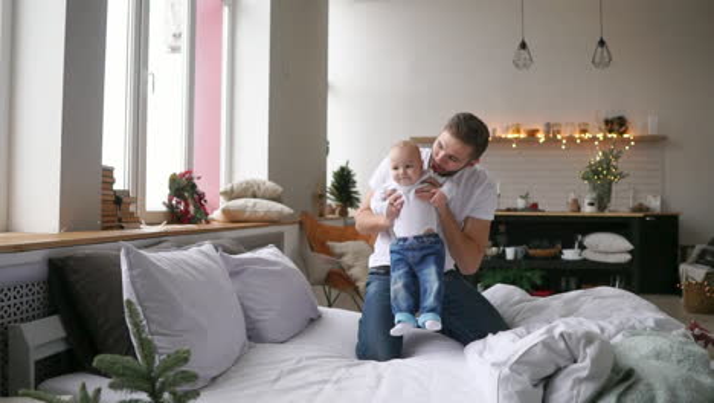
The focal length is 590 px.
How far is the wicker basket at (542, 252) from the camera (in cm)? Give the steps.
Endpoints: (527, 253), (560, 252)
True span ≈ 37.5 cm
Apparent span = √((560 − 527)² + (253 − 252)²) = 33 px
Distance from the camera = focal length × true span ÷ apparent span = 590 × 37.5 ÷ 33 = 670.5 cm
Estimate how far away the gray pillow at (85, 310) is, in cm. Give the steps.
Endpoints: (74, 253), (93, 370)
True span ≈ 35.1 cm
Apparent span = √((93 − 74)² + (370 − 253)²) = 119 px
Distance from the camera = focal length × true span ÷ apparent span = 590 × 35.1 ÷ 119 = 174.0 cm
